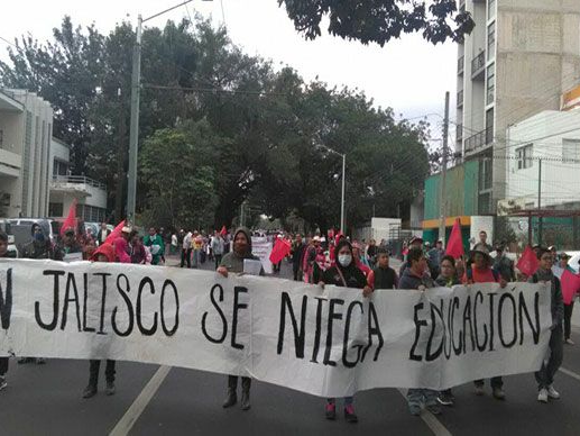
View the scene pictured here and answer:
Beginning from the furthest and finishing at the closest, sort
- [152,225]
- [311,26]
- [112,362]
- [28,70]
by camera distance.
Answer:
1. [28,70]
2. [152,225]
3. [311,26]
4. [112,362]

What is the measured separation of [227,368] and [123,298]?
129cm

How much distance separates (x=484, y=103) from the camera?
47.0 metres

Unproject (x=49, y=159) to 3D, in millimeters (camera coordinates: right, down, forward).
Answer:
(-16742, -4108, 45919)

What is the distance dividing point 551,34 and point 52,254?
40.6 metres

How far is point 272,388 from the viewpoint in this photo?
7310mm

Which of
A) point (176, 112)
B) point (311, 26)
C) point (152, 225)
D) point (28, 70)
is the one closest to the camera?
point (311, 26)

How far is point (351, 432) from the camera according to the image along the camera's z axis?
224 inches

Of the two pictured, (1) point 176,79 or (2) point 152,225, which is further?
(1) point 176,79

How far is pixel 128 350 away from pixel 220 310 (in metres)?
1.01

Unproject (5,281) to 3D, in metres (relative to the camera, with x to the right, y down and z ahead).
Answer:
(-2.92, 0.65, 6.75)

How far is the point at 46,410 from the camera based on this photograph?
19.8 ft

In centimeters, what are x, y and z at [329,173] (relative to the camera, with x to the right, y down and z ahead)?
(372, -420, 6284)

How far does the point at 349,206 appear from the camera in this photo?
60960mm

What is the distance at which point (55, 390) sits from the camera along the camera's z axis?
681 centimetres

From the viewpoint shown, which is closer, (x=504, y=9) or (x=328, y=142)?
(x=504, y=9)

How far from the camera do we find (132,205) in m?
20.0

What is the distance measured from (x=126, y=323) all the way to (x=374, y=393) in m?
2.77

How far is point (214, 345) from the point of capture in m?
6.37

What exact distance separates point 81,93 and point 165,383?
178ft

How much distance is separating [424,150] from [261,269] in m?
57.8

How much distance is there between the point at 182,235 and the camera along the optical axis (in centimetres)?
3477
